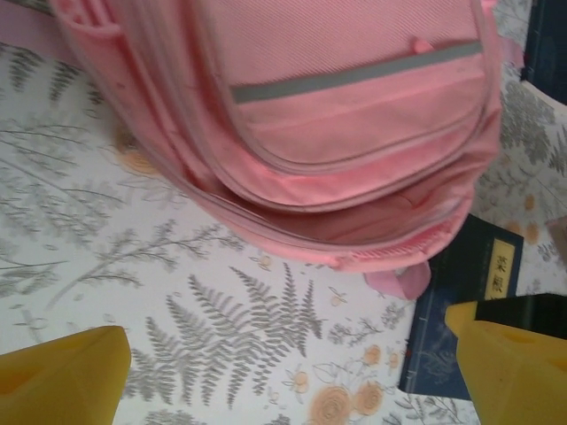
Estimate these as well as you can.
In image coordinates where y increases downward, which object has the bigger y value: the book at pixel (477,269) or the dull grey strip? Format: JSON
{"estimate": "the book"}
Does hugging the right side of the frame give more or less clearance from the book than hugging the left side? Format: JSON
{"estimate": "less"}
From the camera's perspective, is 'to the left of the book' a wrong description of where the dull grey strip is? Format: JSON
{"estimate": "no"}
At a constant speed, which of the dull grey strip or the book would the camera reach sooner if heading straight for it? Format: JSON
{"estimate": "the dull grey strip"}
